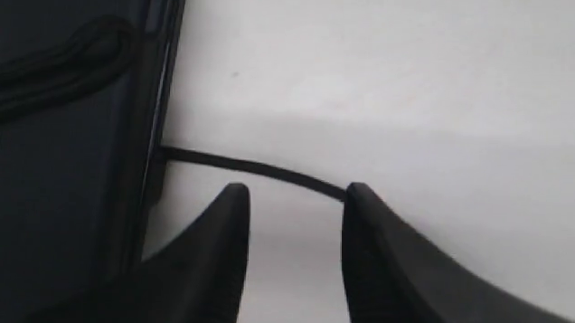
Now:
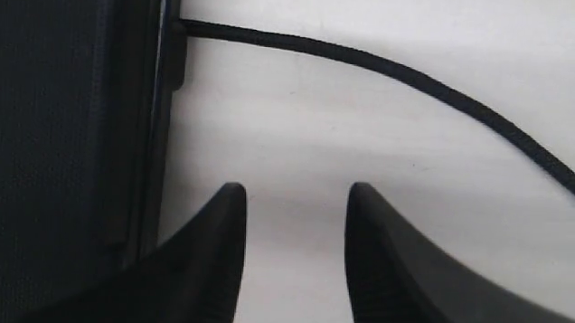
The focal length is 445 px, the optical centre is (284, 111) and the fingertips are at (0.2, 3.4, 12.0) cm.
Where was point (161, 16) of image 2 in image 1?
[150, 142]
